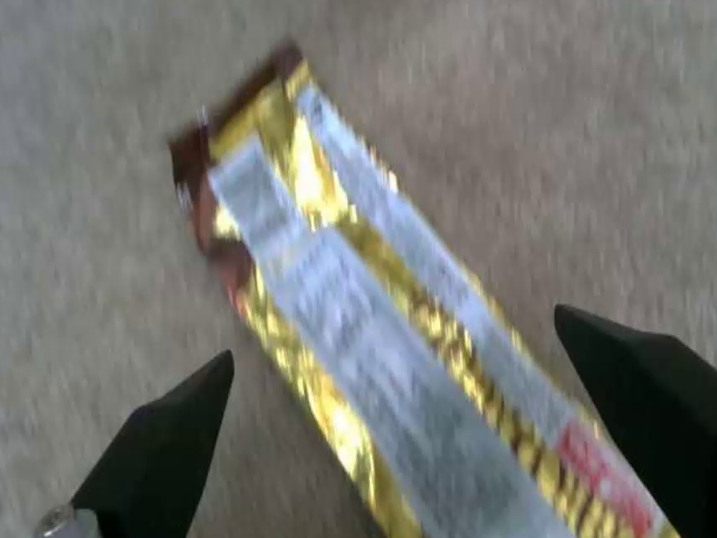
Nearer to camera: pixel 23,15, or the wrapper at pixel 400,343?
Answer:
The wrapper at pixel 400,343
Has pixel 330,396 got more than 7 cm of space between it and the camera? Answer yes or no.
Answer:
Yes
